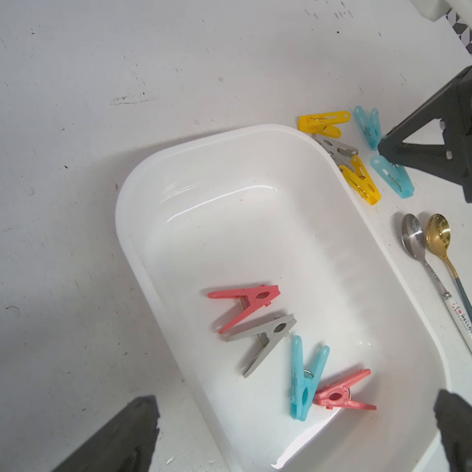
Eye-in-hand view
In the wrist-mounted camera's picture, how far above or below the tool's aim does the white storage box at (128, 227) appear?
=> up 0.6 cm
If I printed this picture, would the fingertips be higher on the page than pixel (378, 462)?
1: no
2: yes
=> 2: yes
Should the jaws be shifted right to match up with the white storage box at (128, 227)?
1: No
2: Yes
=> 1: No
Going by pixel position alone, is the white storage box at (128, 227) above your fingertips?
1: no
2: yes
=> 2: yes
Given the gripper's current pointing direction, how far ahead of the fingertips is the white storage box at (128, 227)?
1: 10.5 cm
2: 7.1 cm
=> 1: 10.5 cm
